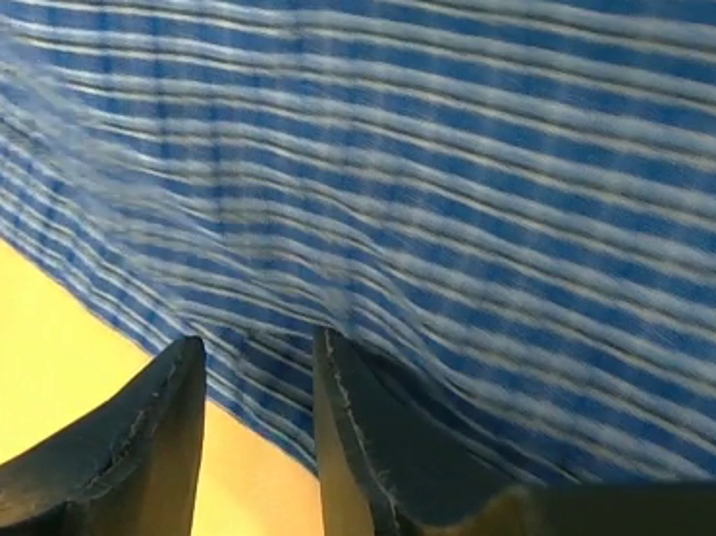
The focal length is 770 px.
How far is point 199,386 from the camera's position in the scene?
13.3 cm

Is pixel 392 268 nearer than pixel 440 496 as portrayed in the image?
No

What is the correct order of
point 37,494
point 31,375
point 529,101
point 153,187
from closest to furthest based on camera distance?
1. point 37,494
2. point 529,101
3. point 153,187
4. point 31,375

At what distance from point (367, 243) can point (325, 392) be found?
28 millimetres

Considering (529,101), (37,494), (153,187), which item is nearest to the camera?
(37,494)

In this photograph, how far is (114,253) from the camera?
0.564 feet

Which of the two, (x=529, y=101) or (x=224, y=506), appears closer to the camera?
(x=529, y=101)

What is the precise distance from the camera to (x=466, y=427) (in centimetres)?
12.9

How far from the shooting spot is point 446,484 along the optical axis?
7.8 cm

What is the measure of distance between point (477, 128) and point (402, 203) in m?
0.017

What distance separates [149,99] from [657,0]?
0.306ft

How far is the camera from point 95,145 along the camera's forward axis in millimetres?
162

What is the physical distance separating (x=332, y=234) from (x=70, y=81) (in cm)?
7.2

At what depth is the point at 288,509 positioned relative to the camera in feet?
0.547

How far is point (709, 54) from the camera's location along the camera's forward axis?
0.092 meters

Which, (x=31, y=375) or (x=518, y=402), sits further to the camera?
(x=31, y=375)

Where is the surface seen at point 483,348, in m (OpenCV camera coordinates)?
(0.019, 0.012, 0.121)

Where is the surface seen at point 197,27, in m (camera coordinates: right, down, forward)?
(-0.029, -0.043, 0.135)

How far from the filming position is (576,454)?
121 mm

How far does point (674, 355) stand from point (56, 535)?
0.276 feet

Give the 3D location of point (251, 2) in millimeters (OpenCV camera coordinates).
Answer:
(-18, -45, 127)

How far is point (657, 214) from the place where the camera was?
0.103m
